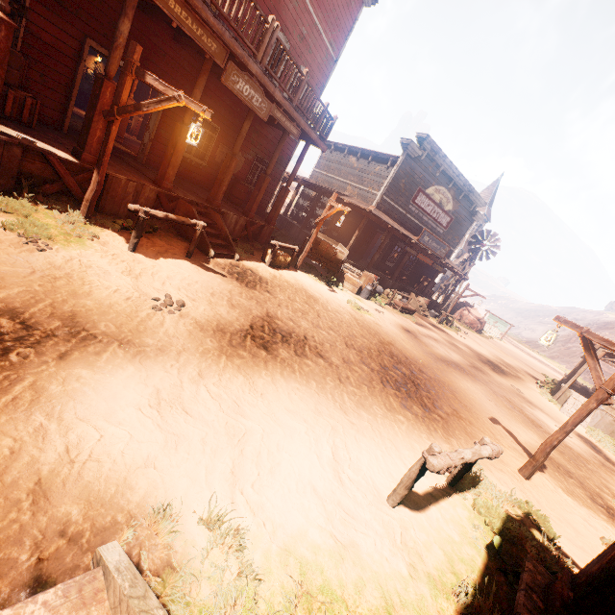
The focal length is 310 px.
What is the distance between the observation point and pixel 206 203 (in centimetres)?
971

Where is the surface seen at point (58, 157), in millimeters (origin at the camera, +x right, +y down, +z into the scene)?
(-4771, -2877, 5883)

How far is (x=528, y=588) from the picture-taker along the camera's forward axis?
211cm

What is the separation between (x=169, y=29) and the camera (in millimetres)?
8758

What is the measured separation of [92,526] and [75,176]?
7.01m

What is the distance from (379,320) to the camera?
1233cm

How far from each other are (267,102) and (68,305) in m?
7.92

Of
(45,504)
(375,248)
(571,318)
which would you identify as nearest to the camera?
(45,504)

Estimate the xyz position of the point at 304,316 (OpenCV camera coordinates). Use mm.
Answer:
(-88, 239, 8047)

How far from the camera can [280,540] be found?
2.60m

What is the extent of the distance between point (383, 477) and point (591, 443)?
13.3 meters

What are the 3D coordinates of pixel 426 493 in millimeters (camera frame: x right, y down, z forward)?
(1597, 2501, 4137)

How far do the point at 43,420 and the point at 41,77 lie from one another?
8.94 metres

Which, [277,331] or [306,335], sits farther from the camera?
[306,335]

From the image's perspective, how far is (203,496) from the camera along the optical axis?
2.58 m

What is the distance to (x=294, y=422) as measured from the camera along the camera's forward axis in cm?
402

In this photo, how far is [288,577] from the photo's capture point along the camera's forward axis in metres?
2.37

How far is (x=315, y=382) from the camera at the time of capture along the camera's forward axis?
17.2 ft

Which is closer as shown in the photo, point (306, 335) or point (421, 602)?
point (421, 602)

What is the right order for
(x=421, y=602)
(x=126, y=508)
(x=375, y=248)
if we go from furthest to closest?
1. (x=375, y=248)
2. (x=421, y=602)
3. (x=126, y=508)

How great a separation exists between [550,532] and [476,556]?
219 cm

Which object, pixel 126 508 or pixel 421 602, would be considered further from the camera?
pixel 421 602

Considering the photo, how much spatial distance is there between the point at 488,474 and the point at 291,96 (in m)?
11.1
